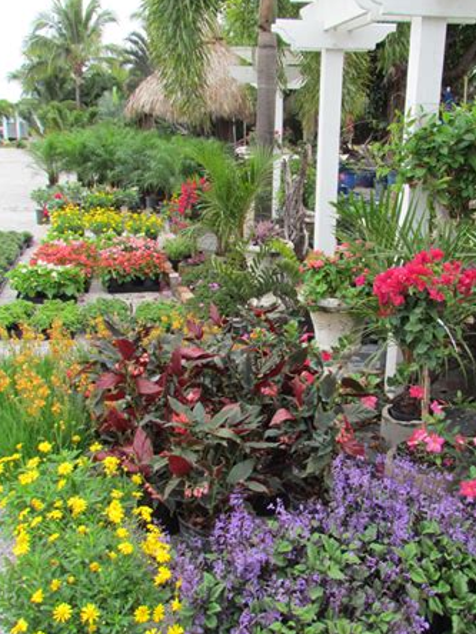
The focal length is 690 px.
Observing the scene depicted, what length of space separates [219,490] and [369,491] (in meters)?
0.57

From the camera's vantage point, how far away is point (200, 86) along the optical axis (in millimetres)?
7393

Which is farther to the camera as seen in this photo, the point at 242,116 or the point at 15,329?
the point at 242,116

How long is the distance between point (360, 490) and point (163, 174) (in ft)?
35.2

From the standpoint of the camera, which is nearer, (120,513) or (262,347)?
(120,513)

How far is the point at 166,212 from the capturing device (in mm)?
10549

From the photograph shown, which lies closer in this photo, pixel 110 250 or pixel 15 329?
pixel 15 329

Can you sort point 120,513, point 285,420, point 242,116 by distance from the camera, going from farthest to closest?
point 242,116
point 285,420
point 120,513

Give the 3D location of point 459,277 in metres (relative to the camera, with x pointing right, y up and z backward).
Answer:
(0.95, 0.17, -2.92)

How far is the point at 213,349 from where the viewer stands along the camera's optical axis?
3341 mm

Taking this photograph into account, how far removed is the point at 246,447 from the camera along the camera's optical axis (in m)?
2.65

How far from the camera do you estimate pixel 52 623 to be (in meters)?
2.17

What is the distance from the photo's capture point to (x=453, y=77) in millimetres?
14780

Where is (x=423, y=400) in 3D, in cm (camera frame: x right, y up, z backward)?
(87, -39, -321)

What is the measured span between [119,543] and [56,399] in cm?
127

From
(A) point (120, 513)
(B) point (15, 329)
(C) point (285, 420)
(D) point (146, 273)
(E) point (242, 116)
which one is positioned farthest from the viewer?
(E) point (242, 116)

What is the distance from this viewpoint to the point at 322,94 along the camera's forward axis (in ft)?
21.4

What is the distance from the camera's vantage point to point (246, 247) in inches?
255

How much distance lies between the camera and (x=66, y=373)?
3599 millimetres

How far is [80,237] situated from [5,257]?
980 millimetres

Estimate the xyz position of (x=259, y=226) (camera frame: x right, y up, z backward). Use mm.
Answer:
(208, 871, -6649)

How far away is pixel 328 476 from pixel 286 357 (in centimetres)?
63

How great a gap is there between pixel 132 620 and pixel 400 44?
261 inches
